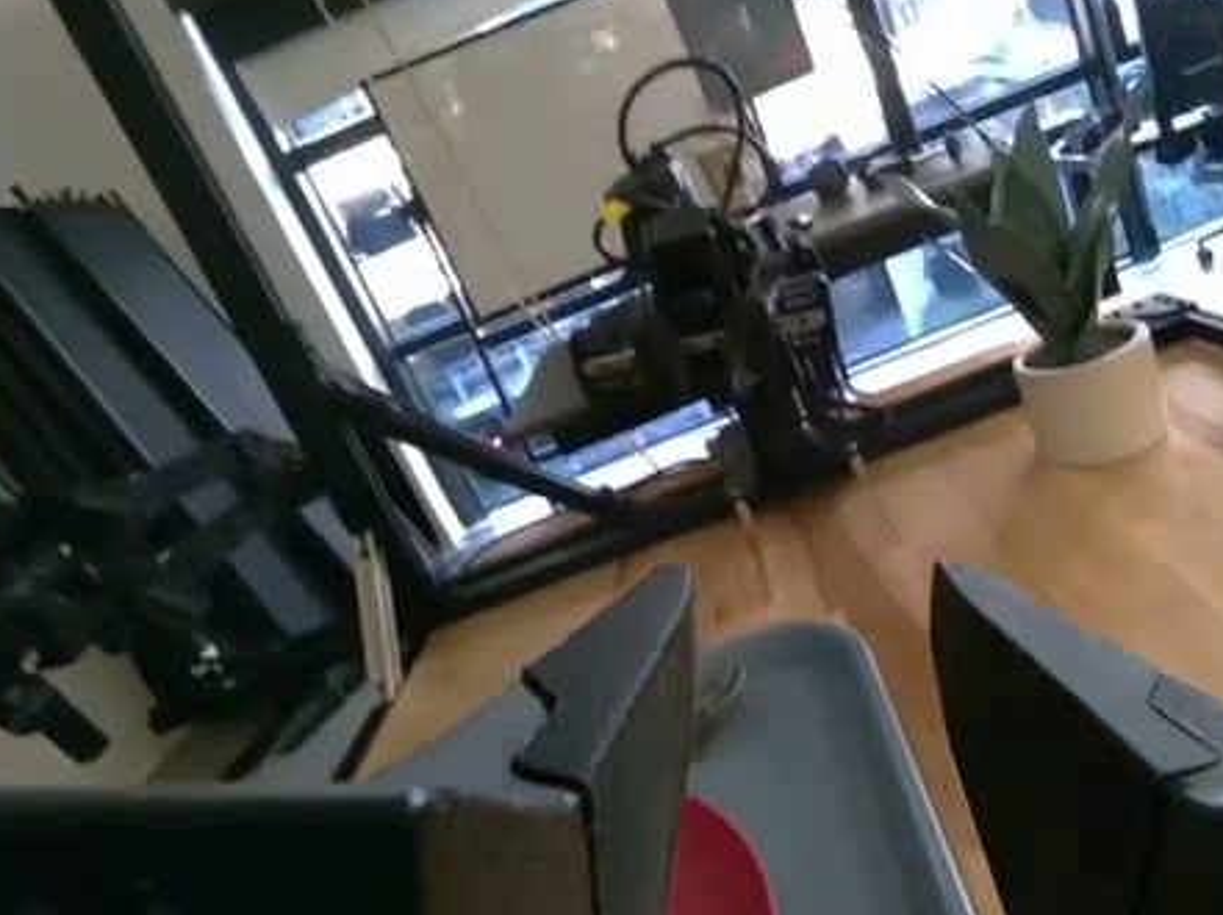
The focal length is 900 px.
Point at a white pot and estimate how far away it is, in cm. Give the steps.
Location: (1091, 403)
Edge pixels: (1031, 421), (1159, 375)
Apparent span = √((1159 - 1031)² + (421 - 375)²) = 136 px
Physical span ≈ 9.1 cm
Distance from the camera = focal length × physical span / apparent span = 900 × 9.1 / 136 = 60.2 cm
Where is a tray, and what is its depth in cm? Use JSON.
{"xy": [808, 772], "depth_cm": 44.9}
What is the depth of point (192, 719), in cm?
84.6
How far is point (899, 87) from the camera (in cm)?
151.1
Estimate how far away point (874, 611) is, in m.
0.571
